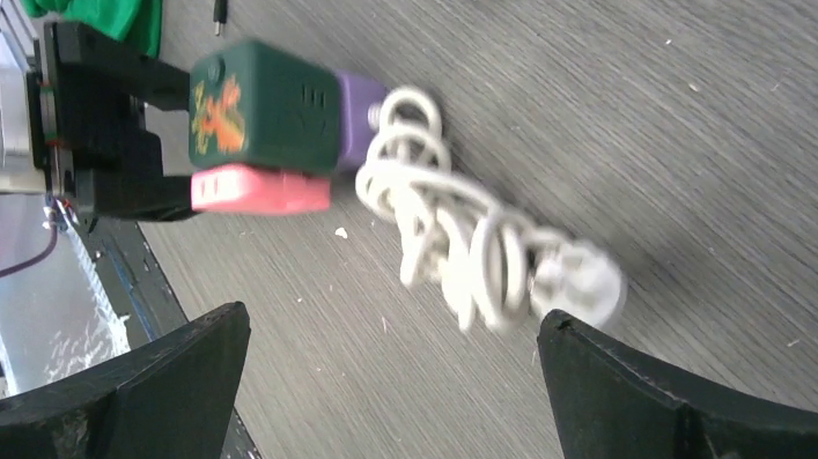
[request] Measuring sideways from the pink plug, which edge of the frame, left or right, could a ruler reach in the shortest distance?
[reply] left
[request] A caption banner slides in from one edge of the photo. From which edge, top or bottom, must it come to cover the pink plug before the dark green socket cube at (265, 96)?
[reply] bottom
